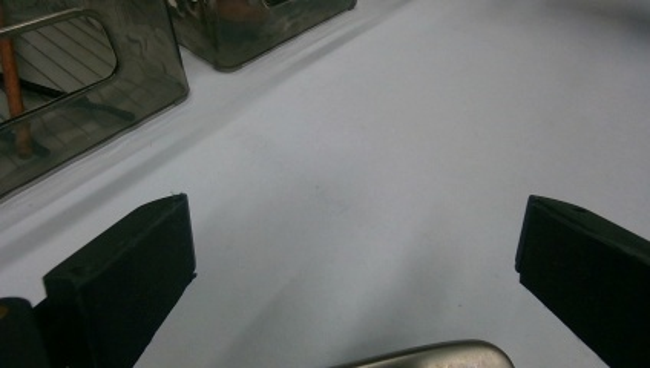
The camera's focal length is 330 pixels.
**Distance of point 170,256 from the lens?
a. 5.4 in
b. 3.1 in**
b

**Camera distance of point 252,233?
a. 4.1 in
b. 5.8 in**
b

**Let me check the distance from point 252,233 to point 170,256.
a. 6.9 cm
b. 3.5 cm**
a

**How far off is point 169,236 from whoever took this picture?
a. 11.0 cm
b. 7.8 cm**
b

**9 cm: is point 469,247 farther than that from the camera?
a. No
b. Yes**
b

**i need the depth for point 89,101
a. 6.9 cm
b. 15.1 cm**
b

